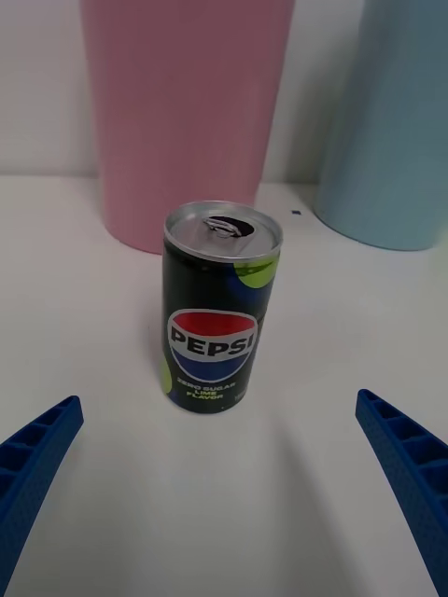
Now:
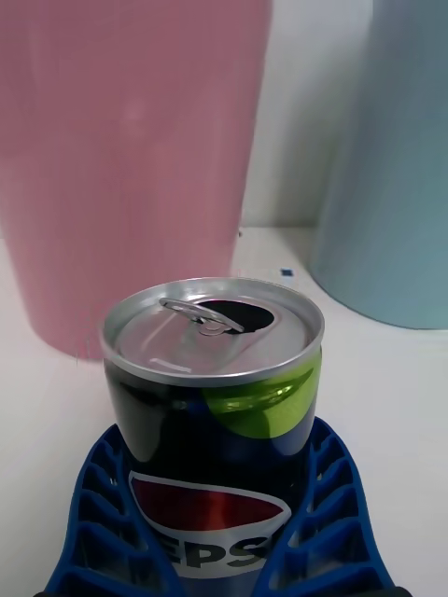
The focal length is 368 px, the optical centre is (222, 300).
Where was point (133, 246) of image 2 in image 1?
[199, 162]
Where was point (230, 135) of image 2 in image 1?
[265, 89]
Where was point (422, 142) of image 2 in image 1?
[397, 102]
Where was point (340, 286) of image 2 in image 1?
[337, 219]
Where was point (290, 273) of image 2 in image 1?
[299, 213]
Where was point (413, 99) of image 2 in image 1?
[391, 71]
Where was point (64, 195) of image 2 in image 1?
[160, 123]
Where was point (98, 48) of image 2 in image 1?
[195, 28]
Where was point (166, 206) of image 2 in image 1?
[222, 134]
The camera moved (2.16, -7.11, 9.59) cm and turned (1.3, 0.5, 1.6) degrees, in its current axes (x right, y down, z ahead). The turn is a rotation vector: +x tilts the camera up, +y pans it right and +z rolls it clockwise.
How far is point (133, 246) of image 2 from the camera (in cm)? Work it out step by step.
Match in image 1: (199, 162)
Lens distortion: small
Without the rotation = (199, 162) rotated by (-1.3, -0.5, -1.6) degrees = (192, 172)
Shift in y = 172 - 246 = -74 px
Pixels from centre = 172 - 300 = -128 px
Depth = (focal length * move down - pixels from centre * move ahead) / shift = (368 * (-7.11) - (-128) * 9.59) / (-74) = (-2616.48 - (-1227.52)) / (-74) = -1388.96 / (-74) = 18.8 cm
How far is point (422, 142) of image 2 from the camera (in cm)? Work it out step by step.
Match in image 1: (397, 102)
Lens distortion: small
Without the rotation = (397, 102) rotated by (-1.3, -0.5, -1.6) degrees = (386, 109)
Shift in x = 386 - 422 = -36 px
Pixels from centre = 386 - 222 = 164 px
Depth = (focal length * move right - pixels from centre * move ahead) / shift = (368 * 2.16 - 164 * 9.59) / (-36) = (794.88 - 1572.76) / (-36) = -777.88 / (-36) = 21.6 cm
